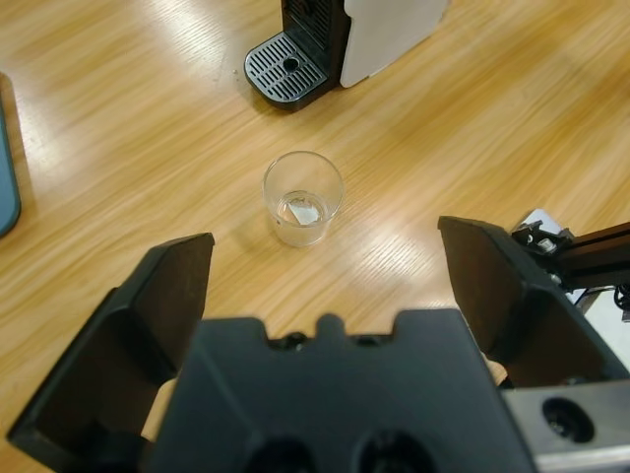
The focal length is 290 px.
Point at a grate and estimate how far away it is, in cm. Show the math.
Position in the image: (283, 73)
Edge pixels: (259, 47), (304, 95)
Span in the image = √((304 − 259)² + (95 − 47)²) = 66 px
Physical span ≈ 8.0 cm
Depth = focal length × physical span ÷ span in the image = 290 × 8.0 ÷ 66 = 35.2 cm
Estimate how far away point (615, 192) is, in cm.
39.2
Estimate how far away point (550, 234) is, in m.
0.330
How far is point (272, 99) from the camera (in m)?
0.331
